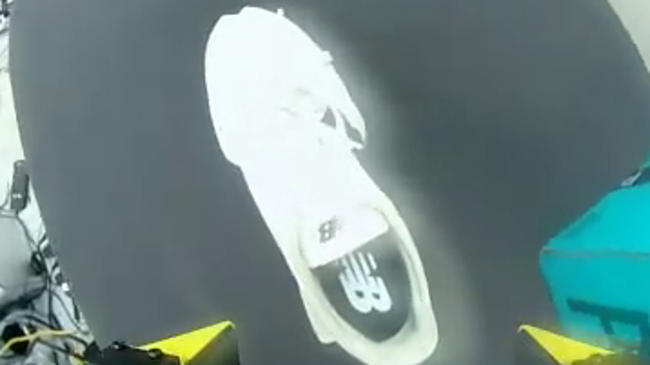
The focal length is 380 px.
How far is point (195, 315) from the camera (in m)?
0.281
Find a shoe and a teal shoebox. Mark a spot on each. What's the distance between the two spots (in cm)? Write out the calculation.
Shoe: at (287, 117), depth ~ 23.6 cm
Teal shoebox: at (609, 266), depth ~ 25.4 cm
Difference across the image ~ 25.7 cm
Depth difference = 25.4 - 23.6 = 1.8 cm
Distance = sqrt(difference across the image**2 + depth difference**2) = sqrt(25.7**2 + 1.8**2) = 25.8 cm
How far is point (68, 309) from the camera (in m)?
0.763
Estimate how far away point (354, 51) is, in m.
0.330
